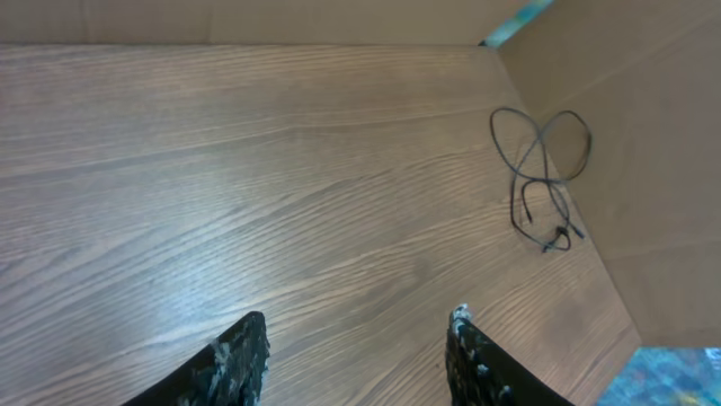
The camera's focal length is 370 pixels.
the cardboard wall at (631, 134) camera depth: 769 millimetres
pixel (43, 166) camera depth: 400 millimetres
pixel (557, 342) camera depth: 701 millimetres
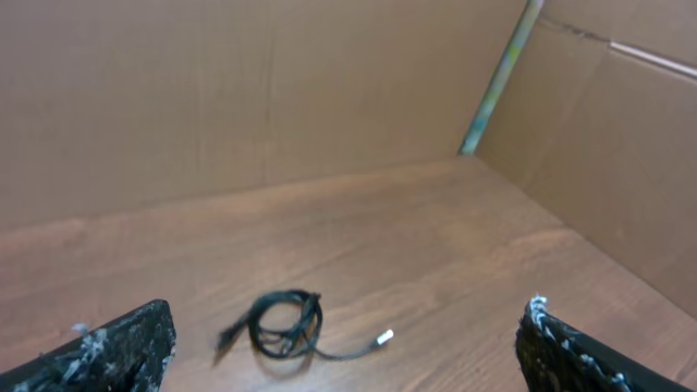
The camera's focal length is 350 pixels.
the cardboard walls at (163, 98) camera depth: 639 millimetres
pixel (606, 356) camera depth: 66 millimetres
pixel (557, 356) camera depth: 78 millimetres
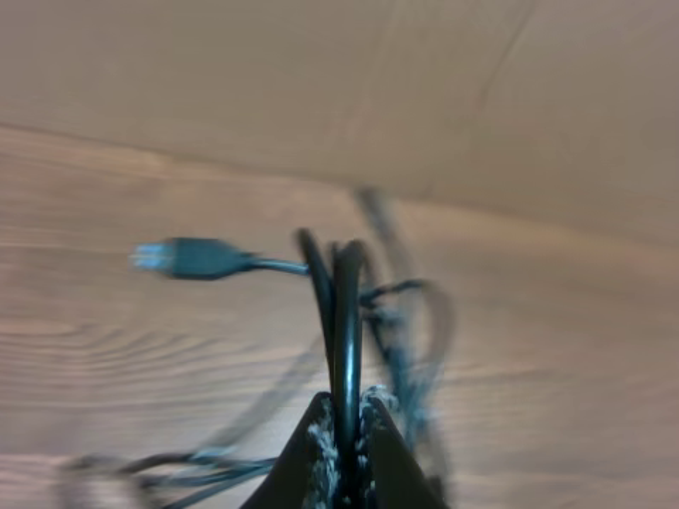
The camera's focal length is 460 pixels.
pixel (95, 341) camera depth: 458 millimetres
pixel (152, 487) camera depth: 400 millimetres
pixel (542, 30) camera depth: 477 millimetres
